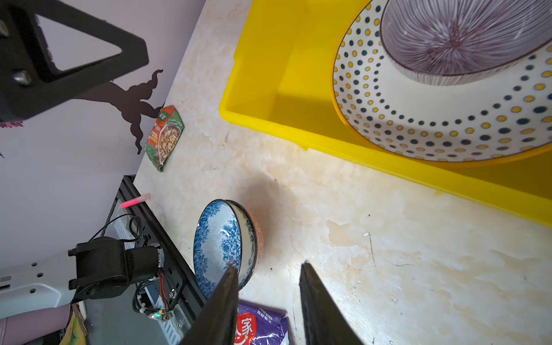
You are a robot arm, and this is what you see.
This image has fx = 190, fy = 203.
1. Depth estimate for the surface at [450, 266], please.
191 millimetres
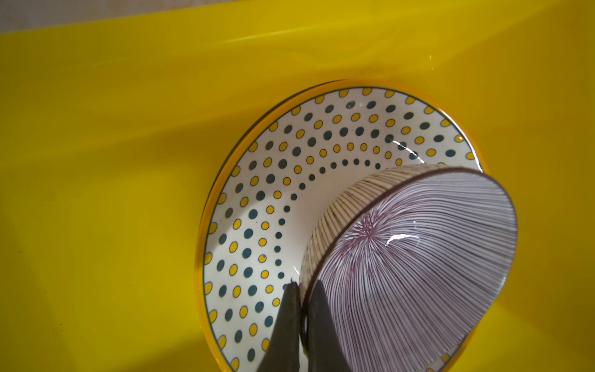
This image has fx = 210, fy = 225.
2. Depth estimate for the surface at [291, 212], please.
149 millimetres
